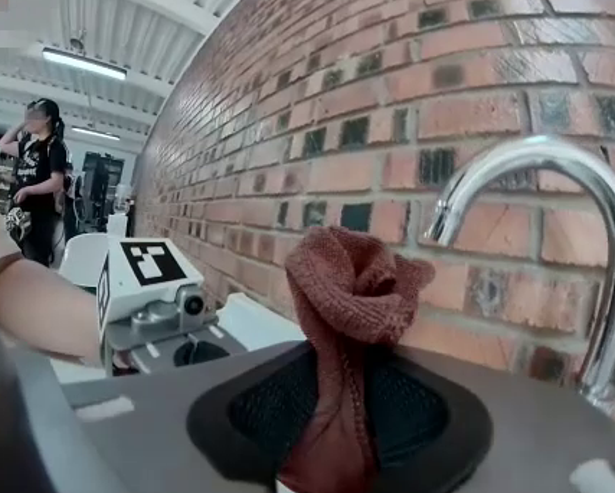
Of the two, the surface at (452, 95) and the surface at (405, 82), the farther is the surface at (405, 82).
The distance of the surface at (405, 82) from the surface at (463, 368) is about 31.2 cm.
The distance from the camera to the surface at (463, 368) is 6.2 cm.
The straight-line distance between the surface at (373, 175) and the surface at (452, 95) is 13.6 cm.
